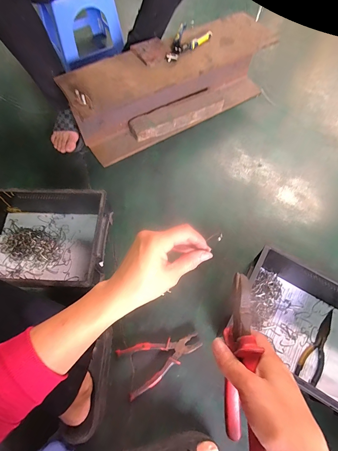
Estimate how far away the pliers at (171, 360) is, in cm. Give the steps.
Opposite edges: (120, 356), (196, 332)
Actual span parallel to the image plane ≈ 18.5 cm
Span in pixels = sqrt((196 - 120)^2 + (356 - 332)^2) = 80 px
Focal length ≈ 250 px
Depth = focal length * actual span / span in pixels = 250 * 18.5 / 80 = 57.8 cm
